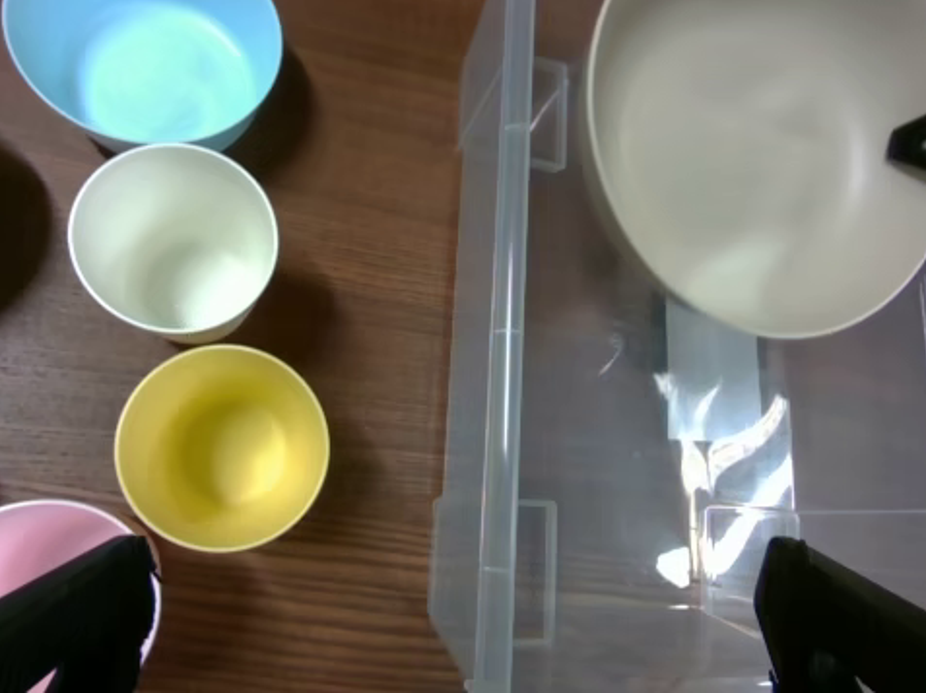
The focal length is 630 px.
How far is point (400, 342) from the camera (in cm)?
34.8
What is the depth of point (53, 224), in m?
0.307
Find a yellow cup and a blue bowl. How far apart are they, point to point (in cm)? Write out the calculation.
Yellow cup: pixel (222, 431), depth ≈ 31.0 cm
Blue bowl: pixel (154, 65), depth ≈ 33.5 cm
Gap across the image ≈ 19.8 cm
Depth gap = 33.5 − 31.0 = 2.5 cm
Distance = √(gap across the image² + depth gap²) = √(19.8² + 2.5²) = 20.0 cm
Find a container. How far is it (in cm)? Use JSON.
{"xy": [666, 439], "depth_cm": 38.6}
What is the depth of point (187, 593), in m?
0.294
